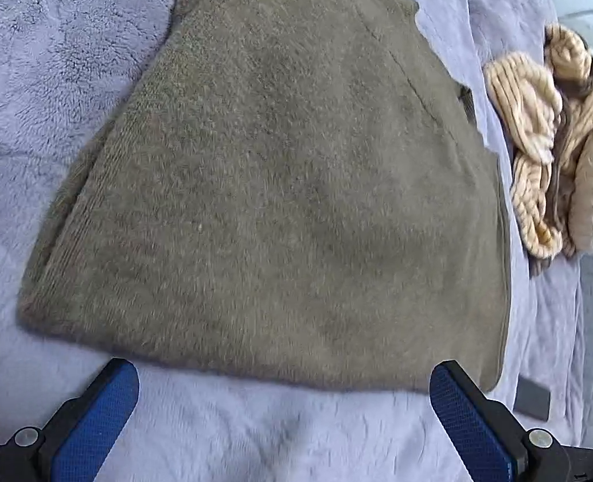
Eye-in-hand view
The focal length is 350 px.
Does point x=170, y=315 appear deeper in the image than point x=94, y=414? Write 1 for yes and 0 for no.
1
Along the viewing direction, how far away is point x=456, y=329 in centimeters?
Approximately 27.4 cm.
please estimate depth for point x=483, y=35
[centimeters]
Approximately 47.5 cm.
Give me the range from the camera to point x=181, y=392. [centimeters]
Approximately 12.3 cm.
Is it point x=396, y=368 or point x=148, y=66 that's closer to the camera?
Point x=148, y=66.
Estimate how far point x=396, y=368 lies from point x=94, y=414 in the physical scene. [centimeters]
Approximately 18.8 cm.
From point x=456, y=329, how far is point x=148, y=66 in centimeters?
Approximately 28.7 cm.
